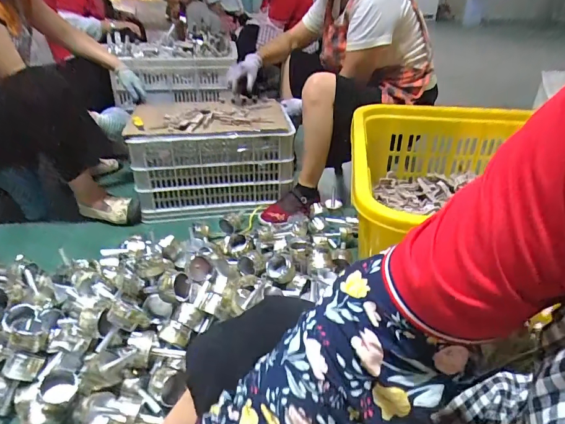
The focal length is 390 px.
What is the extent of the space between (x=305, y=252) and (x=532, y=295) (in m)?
0.782

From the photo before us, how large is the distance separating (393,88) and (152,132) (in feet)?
2.439

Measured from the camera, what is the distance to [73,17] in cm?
163.9

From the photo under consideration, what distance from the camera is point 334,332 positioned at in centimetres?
27.9

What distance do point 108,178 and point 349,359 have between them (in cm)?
147.0

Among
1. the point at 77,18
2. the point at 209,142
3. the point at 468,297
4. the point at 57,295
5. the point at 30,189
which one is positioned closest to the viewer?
the point at 468,297

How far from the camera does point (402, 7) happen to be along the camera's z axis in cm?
113.7

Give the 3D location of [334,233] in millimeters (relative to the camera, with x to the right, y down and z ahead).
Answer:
(155, 63, 1168)

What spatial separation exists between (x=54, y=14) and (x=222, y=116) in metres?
0.580

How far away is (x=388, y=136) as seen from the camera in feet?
3.513

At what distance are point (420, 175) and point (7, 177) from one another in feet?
4.144

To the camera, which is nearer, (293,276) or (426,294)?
(426,294)

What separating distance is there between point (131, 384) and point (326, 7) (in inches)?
44.77

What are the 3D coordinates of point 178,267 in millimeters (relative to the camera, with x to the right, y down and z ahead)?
(-276, 148, 1051)

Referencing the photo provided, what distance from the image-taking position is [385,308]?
0.890 feet

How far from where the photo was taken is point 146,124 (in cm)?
116.8

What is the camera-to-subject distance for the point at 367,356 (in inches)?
10.54

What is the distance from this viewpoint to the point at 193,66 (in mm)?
1529

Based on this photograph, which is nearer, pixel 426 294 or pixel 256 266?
pixel 426 294

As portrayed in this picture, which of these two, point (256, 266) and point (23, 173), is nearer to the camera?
point (256, 266)

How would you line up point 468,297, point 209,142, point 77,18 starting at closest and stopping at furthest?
point 468,297, point 209,142, point 77,18

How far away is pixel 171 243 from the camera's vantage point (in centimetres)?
104.1

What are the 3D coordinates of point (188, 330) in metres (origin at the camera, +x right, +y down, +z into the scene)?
(-0.185, 0.234, 0.778)
